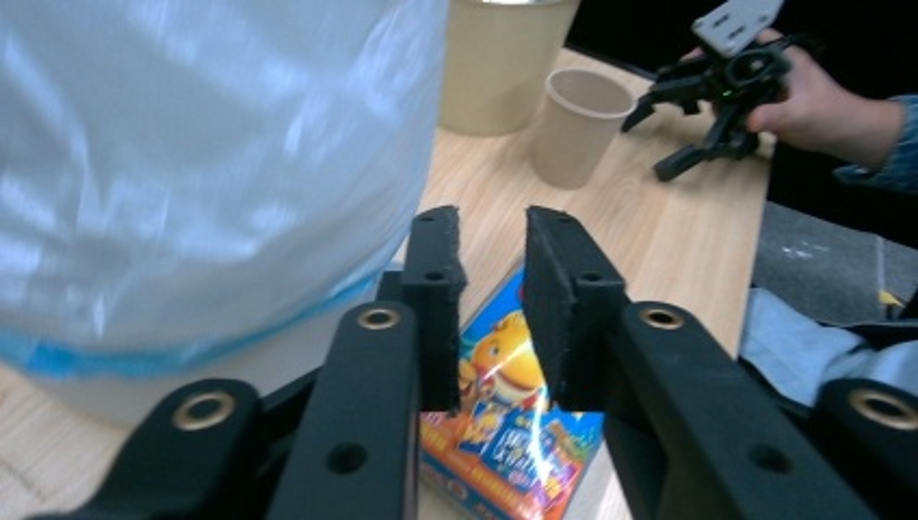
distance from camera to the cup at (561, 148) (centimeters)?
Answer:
38.8 centimeters
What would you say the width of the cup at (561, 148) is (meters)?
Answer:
0.062 meters
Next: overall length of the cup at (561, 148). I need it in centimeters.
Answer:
10.0 centimeters
